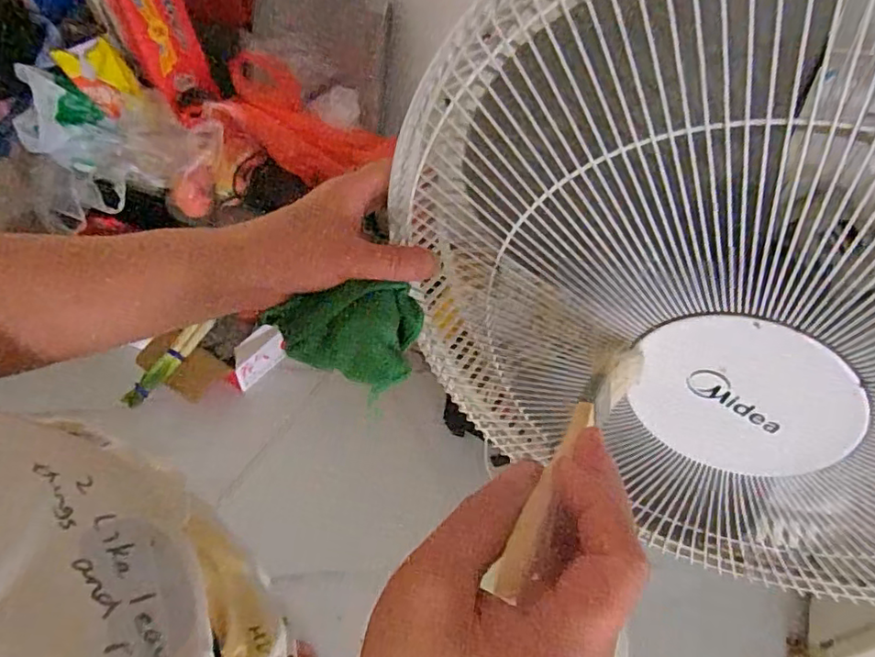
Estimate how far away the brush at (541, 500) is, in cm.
24.5
